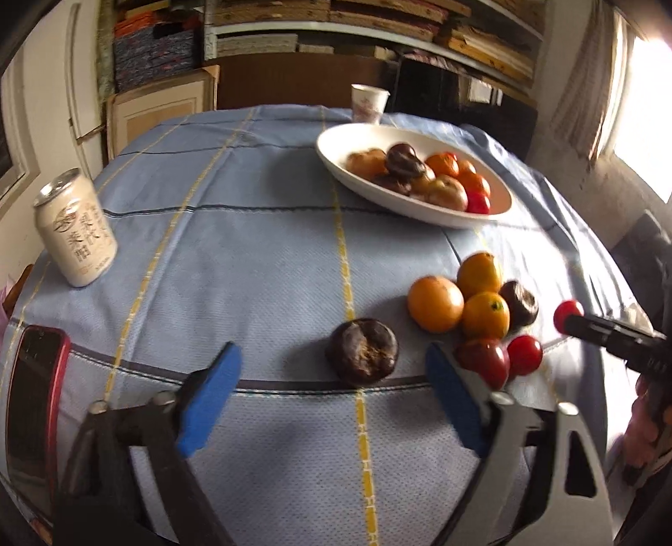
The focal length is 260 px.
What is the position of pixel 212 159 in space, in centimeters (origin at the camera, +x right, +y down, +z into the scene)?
(-16.9, -15.7, 30.5)

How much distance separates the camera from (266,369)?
13.8 cm

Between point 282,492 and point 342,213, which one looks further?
point 342,213

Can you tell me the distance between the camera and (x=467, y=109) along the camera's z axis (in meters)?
1.06

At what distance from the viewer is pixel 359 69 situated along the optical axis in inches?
38.50

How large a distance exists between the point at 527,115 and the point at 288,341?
5.893ft

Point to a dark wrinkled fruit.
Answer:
[362, 351]

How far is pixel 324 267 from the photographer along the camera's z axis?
19.6cm

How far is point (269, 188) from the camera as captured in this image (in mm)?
261

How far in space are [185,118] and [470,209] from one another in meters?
0.60

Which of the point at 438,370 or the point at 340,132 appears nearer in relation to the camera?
the point at 438,370

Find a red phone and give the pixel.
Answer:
[34,404]

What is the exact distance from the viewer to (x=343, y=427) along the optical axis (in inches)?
4.75

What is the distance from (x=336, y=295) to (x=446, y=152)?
0.33m

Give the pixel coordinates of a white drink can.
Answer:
[77,229]

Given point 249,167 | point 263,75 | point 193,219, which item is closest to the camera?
point 193,219

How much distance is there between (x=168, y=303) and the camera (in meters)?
0.16

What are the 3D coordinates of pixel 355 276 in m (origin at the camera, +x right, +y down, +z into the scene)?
(0.015, 0.002, 0.193)

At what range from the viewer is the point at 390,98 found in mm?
1057

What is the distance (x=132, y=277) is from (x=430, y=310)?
226 millimetres
